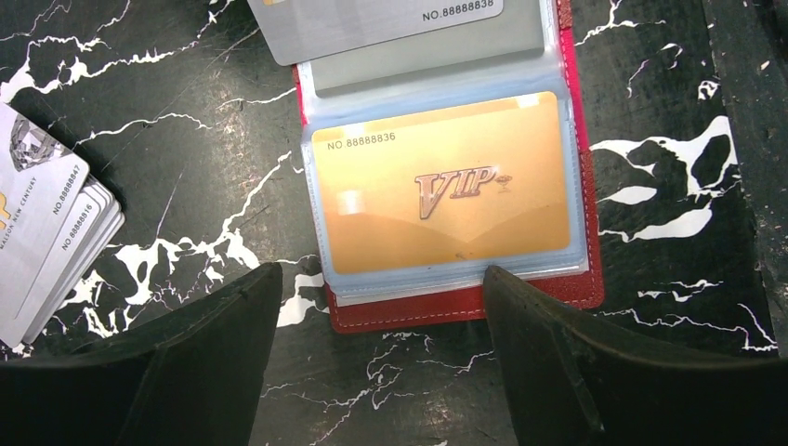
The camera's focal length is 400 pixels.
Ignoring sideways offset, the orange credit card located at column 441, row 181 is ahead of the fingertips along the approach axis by 2.3 centimeters.
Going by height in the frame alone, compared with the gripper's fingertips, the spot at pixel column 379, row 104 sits higher.
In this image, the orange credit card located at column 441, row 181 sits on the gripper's right.
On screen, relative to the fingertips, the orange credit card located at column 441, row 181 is higher.
